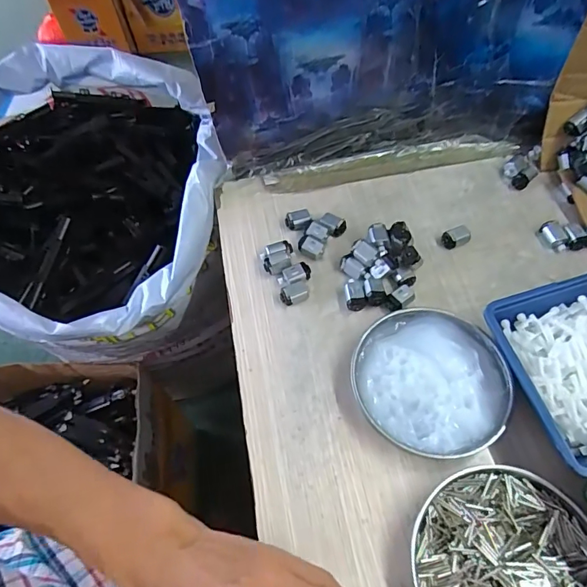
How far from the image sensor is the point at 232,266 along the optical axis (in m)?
0.483

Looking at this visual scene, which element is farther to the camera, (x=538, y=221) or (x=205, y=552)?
(x=538, y=221)

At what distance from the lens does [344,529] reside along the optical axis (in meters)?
0.345

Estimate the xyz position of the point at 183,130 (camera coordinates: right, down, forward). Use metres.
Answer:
(-0.162, -0.242, 0.665)

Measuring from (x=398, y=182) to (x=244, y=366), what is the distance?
11.56 inches

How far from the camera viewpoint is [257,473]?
367 millimetres

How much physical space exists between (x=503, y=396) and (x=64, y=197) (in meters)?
0.558

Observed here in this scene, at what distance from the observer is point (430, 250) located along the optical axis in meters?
0.484

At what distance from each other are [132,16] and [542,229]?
229.6 centimetres

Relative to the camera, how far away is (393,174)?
0.548 m

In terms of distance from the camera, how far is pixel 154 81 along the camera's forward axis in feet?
1.822

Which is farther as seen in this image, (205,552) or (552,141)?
(552,141)

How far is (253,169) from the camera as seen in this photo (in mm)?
549

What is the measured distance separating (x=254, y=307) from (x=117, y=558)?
242 millimetres

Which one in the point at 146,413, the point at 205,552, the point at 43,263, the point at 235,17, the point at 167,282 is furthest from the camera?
the point at 146,413

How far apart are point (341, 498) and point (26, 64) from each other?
2.064 ft

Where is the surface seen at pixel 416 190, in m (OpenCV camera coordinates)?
(0.147, -0.123, 0.536)

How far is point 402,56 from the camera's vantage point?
458mm

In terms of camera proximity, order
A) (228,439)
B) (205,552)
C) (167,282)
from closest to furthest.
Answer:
(205,552) < (167,282) < (228,439)

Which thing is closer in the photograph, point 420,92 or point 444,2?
point 444,2

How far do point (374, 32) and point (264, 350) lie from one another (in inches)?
12.70

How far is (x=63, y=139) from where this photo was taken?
610 mm

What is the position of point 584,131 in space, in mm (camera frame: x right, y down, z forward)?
(325, -181, 501)
